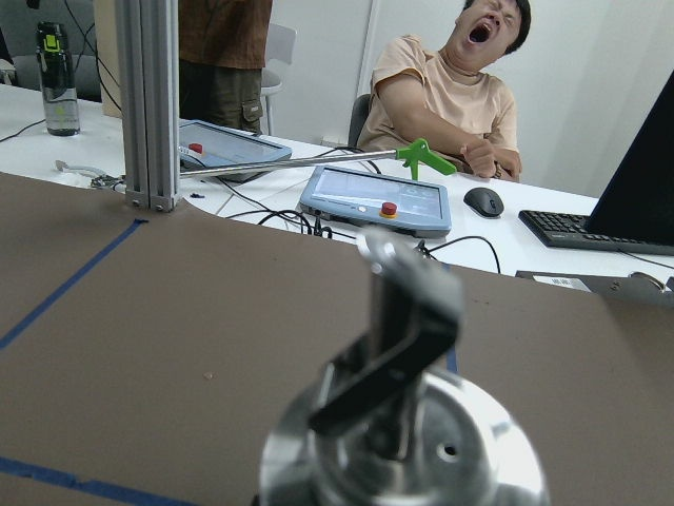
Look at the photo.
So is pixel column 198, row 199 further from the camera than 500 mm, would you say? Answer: Yep.
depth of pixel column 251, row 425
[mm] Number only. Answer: 386
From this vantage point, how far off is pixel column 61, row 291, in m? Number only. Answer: 0.489
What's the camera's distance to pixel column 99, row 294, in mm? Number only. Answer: 494
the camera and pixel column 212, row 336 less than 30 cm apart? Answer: Nope.
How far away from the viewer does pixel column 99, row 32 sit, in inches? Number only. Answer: 46.2
